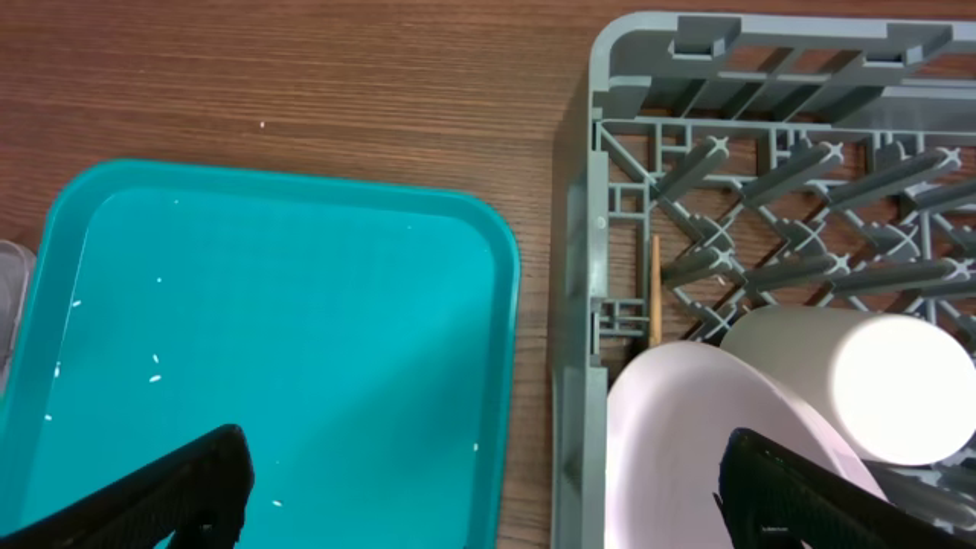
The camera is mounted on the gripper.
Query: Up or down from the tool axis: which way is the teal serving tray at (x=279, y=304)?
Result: It's down.
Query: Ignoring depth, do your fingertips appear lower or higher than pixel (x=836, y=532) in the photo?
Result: In the photo, the fingertips appear higher than pixel (x=836, y=532).
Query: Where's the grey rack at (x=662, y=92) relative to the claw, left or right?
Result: Going by the photo, right.
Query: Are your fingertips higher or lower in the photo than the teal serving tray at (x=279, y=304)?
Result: The fingertips are lower in the photo.
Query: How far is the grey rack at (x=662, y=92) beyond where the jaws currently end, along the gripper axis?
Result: 0.233 m in the pointing direction.
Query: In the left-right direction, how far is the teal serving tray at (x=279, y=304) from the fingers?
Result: 0.132 m to the left or so.
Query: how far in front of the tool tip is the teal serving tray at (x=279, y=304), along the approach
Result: Still 0.206 m.
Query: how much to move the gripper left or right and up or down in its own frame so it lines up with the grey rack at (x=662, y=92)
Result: It's 0.102 m to the right and 0.048 m up.
